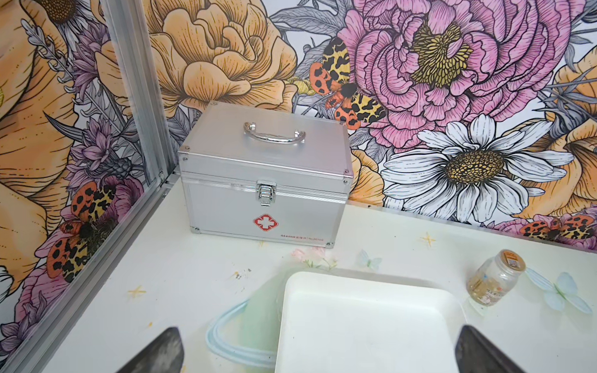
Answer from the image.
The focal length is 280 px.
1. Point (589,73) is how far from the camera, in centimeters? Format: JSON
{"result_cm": 39.1}
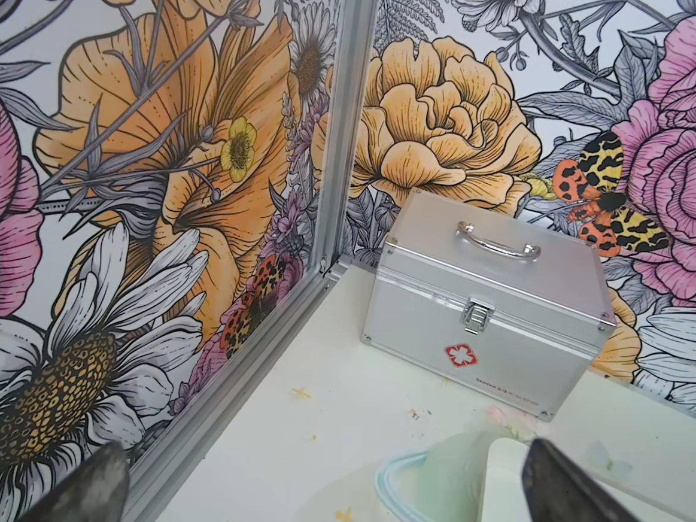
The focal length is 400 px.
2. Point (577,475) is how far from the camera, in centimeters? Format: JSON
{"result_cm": 8.4}
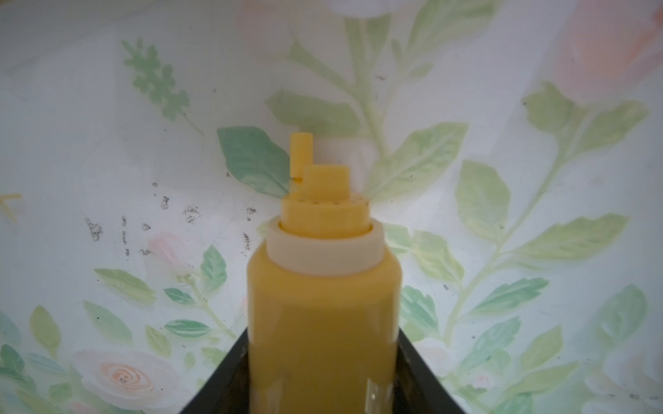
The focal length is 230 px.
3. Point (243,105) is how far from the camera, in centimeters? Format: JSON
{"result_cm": 11.4}
